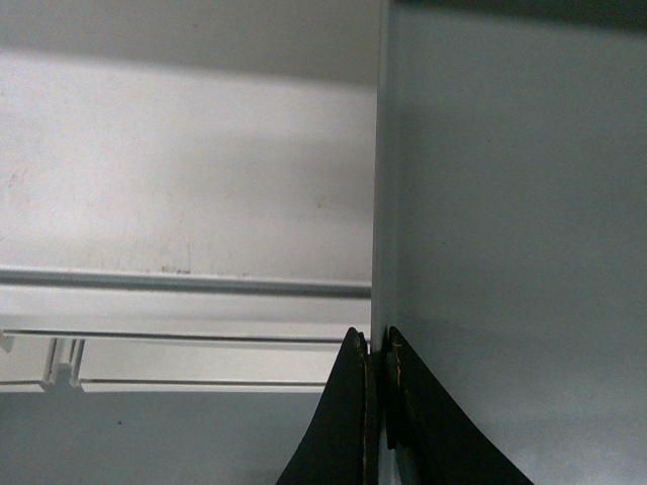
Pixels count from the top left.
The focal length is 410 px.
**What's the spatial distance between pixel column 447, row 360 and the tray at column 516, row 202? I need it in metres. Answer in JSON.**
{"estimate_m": 0.050}

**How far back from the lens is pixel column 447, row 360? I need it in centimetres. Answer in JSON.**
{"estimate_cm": 10.6}

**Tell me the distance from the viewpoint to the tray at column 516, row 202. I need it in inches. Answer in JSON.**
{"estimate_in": 4.7}

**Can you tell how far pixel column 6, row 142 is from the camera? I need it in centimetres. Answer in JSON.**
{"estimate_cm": 21.9}

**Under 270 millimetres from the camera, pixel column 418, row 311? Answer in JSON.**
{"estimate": true}

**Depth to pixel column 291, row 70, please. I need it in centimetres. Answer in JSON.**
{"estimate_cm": 25.6}

